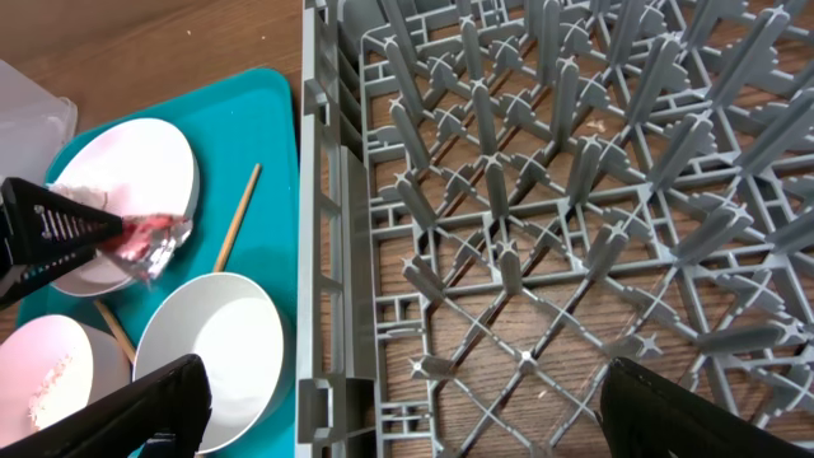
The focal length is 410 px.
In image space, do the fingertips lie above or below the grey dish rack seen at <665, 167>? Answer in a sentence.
In the image, the fingertips are below the grey dish rack seen at <665, 167>.
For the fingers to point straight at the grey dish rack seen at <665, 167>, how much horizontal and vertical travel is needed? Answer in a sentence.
Depth aside, aligning with the grey dish rack seen at <665, 167> needs a move of 157mm to the right and 1mm up.
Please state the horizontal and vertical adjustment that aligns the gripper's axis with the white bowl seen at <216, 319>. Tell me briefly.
Move the gripper 154mm to the left and 138mm down.
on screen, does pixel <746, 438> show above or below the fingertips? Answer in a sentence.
Pixel <746, 438> appears below the fingertips in the picture.
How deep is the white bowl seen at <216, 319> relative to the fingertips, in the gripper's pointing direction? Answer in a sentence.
The remaining forward travel before the fingers are even with the white bowl seen at <216, 319> is 202mm.
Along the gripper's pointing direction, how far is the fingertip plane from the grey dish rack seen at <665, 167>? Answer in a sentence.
Only counting the approach direction, the grey dish rack seen at <665, 167> is forward of the fingertip plane by 169mm.
